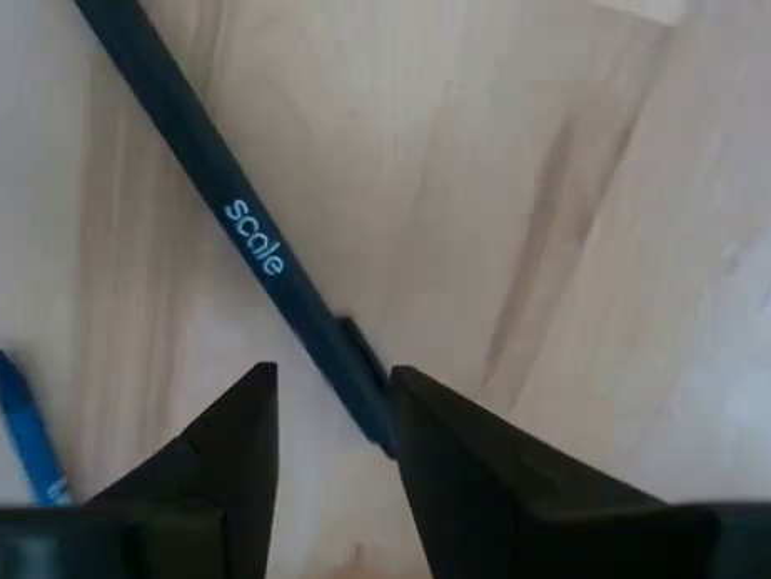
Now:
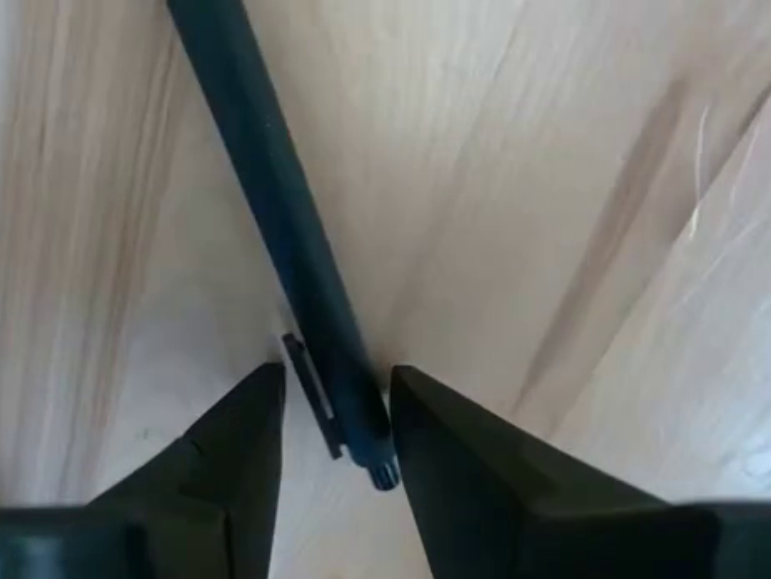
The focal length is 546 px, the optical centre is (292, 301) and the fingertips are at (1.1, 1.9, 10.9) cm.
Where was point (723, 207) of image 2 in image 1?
[615, 211]
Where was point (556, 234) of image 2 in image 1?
[495, 236]
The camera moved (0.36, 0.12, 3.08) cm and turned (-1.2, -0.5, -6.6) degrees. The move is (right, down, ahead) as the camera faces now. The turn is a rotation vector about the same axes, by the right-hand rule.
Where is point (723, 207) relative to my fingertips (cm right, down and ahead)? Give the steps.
Same point in image 1: (615, 211)
Lens distortion: small
With the camera's turn undone = (615, 211) rotated by (1.2, 0.5, 6.6) degrees = (631, 237)
Parallax in x = 631 - 723 = -92 px
Pixels from centre = 631 - 292 = 339 px
Depth = (focal length * move right - pixels from centre * move ahead) / parallax = (546 * 0.36 - 339 * 3.08) / (-92) = (196.56 - 1044.12) / (-92) = -847.56 / (-92) = 9.2 cm
Right of the camera = (x - centre x) * depth / focal length = (723 - 292) * 9.2 / 546 = 7.3 cm
Down from the camera = (y - centre y) * depth / focal length = (207 - 301) * 9.2 / 546 = -1.6 cm
From the fingertips = (right, down, depth) - fingertips = (7.3, -1.6, 9.2) - (1.1, 1.9, 10.9) = (6.2, -3.5, -1.7) cm
Between the fingers? no
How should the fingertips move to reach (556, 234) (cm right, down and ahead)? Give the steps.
Same point in image 1: (495, 236)
Lens distortion: small
With the camera's turn undone = (495, 236) rotated by (1.2, 0.5, 6.6) degrees = (508, 248)
Parallax in x = 508 - 556 = -48 px
Pixels from centre = 508 - 292 = 216 px
Depth = (focal length * move right - pixels from centre * move ahead) / parallax = (546 * 0.36 - 216 * 3.08) / (-48) = (196.56 - 665.28) / (-48) = -468.72 / (-48) = 9.8 cm
Right of the camera = (x - centre x) * depth / focal length = (556 - 292) * 9.8 / 546 = 4.7 cm
Down from the camera = (y - centre y) * depth / focal length = (234 - 301) * 9.8 / 546 = -1.2 cm
From the fingertips = (right, down, depth) - fingertips = (4.7, -1.2, 9.8) - (1.1, 1.9, 10.9) = (3.6, -3.1, -1.1) cm
Between the fingers? no
